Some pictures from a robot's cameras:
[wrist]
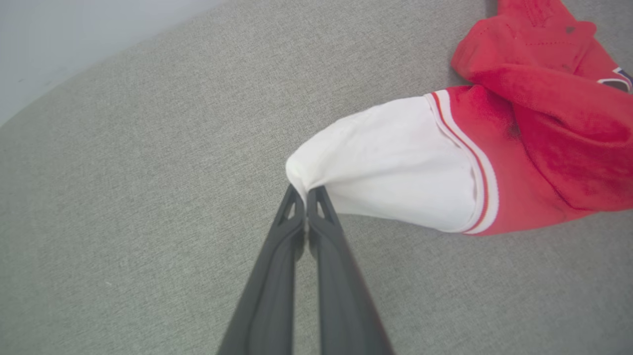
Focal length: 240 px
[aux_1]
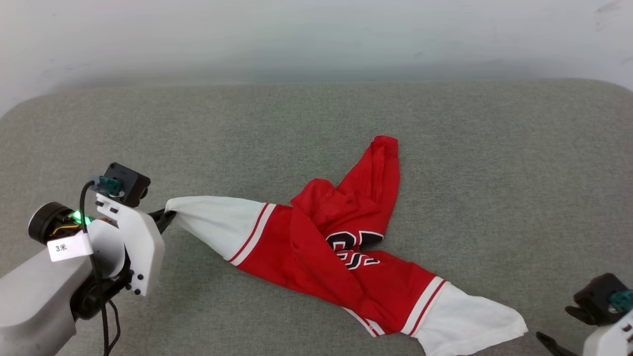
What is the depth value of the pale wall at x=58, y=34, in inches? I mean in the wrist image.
around 14.6 inches
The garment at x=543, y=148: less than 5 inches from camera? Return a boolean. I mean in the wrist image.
false
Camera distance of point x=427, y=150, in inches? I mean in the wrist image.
around 6.0 inches
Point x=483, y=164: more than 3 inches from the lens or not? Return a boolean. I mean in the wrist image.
true
